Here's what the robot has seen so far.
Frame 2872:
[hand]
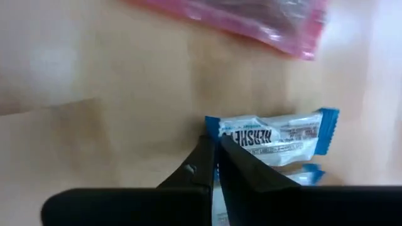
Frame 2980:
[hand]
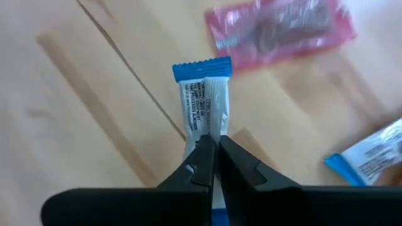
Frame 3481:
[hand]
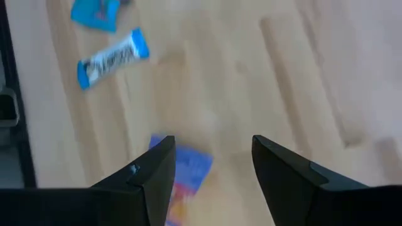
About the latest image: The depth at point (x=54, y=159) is 26 centimetres.
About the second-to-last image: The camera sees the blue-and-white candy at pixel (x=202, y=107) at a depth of 11 centimetres.
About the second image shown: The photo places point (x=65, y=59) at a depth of 16 centimetres.
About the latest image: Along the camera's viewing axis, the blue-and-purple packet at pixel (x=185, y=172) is 22 centimetres out.
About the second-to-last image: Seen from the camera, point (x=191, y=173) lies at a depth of 6 centimetres.
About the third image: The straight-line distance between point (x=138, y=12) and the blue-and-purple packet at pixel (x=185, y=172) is 20 centimetres.
